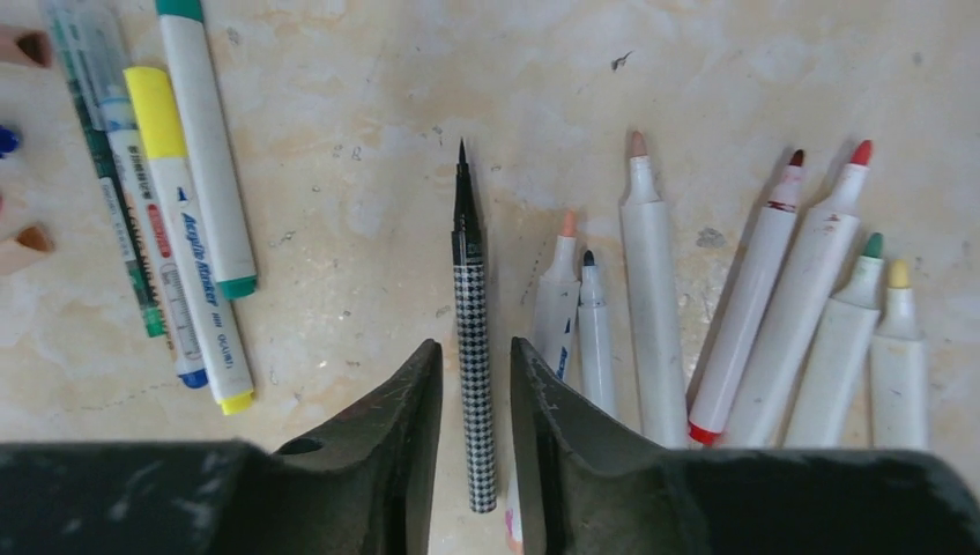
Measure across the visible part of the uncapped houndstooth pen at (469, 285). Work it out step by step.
True size ≈ 12.4 cm
Endpoints: (461, 139), (483, 513)
Size in pixels = √((483 - 461)² + (513 - 139)²) = 375 px
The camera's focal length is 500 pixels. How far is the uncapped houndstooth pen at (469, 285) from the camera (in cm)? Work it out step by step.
Depth = focal length · true size / size in pixels = 500 · 12.4 / 375 = 16.5 cm
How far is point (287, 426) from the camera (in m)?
0.19
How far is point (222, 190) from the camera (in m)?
0.17
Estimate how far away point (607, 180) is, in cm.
15.0
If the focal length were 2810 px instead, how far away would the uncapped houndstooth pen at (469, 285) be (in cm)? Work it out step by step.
Depth = focal length · true size / size in pixels = 2810 · 12.4 / 375 = 92.9 cm
